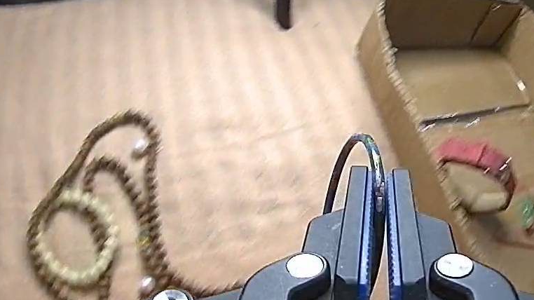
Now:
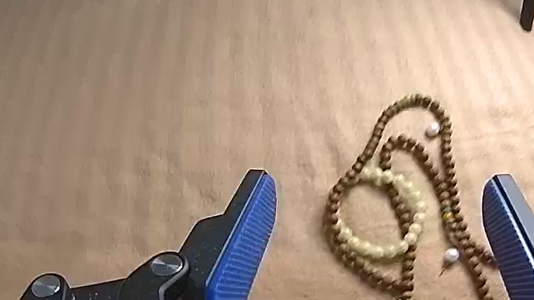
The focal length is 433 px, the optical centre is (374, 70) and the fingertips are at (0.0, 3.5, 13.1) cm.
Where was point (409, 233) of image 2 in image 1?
[100, 260]
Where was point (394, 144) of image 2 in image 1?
[98, 165]
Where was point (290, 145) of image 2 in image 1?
[9, 169]
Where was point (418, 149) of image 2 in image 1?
[121, 170]
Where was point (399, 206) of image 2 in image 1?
[96, 231]
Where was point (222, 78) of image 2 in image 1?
out of view
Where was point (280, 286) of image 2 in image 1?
out of view
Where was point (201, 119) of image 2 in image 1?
out of view
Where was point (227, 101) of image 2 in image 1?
out of view
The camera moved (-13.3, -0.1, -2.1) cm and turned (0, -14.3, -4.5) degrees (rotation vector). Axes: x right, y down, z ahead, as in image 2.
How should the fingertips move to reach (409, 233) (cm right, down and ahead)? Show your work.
Same point in image 1: (100, 260)
Lens distortion: too large to triangulate
Estimated depth ~ 24.6 cm
Right of the camera ~ 2.1 cm
Down from the camera ~ 9.8 cm
Offset = (right, down, depth) - fingertips = (2.1, 9.8, 24.6) - (0.0, 3.5, 13.1) = (2.1, 6.3, 11.5) cm
If I closed now, would that point be between the fingertips? no
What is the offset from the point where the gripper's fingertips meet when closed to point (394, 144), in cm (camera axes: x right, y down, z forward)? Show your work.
Same point in image 1: (98, 165)
Lens distortion: too large to triangulate
Estimated depth ~ 29.2 cm
Right of the camera = (x - centre x) * depth / focal length = (394 - 374) * 29.2 / 433 = 1.3 cm
Down from the camera = (y - centre y) * depth / focal length = (144 - 70) * 29.2 / 433 = 5.0 cm
Offset = (right, down, depth) - fingertips = (1.3, 5.0, 29.2) - (0.0, 3.5, 13.1) = (1.3, 1.5, 16.1) cm
If I closed now, would that point be between the fingertips? no
